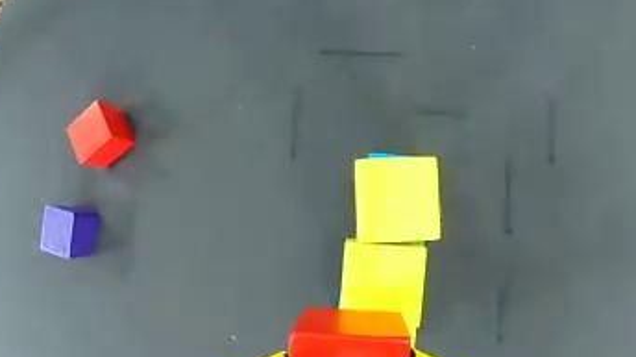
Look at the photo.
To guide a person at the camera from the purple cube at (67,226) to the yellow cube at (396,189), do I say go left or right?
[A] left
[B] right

B

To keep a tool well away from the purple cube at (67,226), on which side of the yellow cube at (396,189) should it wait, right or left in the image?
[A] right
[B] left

A

